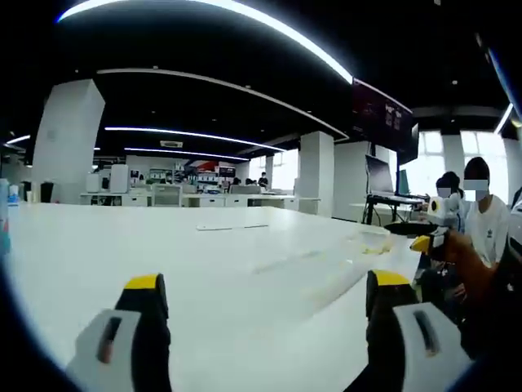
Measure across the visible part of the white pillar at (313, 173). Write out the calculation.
Actual size: about 98.6 cm
Edges: (300, 173), (334, 174)
Size in pixels = sqrt((334 - 300)^2 + (174 - 173)^2) = 34 px
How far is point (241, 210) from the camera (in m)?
1.163
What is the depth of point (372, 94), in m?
0.752
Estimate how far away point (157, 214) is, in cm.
76.4
